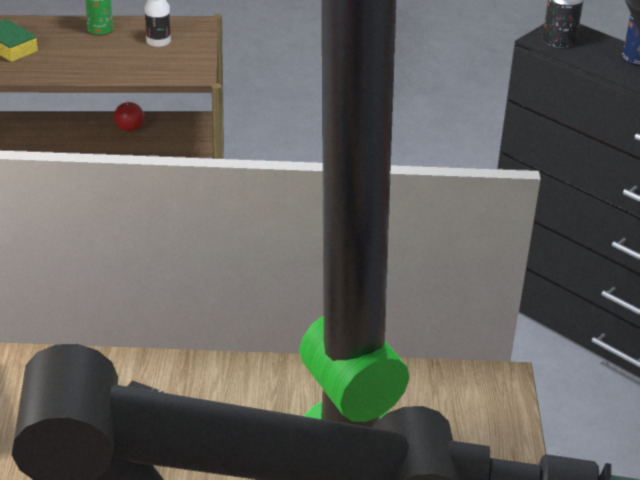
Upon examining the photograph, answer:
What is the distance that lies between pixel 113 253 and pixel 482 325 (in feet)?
1.802

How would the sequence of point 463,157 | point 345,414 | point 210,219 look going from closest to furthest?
point 345,414 < point 210,219 < point 463,157

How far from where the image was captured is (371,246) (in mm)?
1347

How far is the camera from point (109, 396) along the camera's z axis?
45.18 inches

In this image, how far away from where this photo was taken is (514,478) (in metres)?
1.292

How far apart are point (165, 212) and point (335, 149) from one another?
57.8cm

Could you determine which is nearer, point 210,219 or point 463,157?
point 210,219

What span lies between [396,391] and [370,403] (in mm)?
34

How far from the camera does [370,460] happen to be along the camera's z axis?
1.256 meters

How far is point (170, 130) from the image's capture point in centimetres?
285.3

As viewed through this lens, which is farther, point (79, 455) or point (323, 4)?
point (323, 4)

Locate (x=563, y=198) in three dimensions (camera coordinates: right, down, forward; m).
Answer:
(0.543, -0.093, 2.893)

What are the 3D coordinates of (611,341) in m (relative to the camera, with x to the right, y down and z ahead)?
(0.670, 0.233, 2.984)

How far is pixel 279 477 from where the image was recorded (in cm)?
122.7

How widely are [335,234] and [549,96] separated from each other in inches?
61.33

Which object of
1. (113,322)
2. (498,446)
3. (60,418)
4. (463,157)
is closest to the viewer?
(60,418)

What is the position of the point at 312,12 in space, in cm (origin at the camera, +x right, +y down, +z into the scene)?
(-2.5, -76.9, 438.4)

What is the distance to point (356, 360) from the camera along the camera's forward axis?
1.439m

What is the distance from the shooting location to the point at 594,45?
9.189 ft

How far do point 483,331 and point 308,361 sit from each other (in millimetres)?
502

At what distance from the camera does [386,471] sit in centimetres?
126.4

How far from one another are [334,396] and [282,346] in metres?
0.505
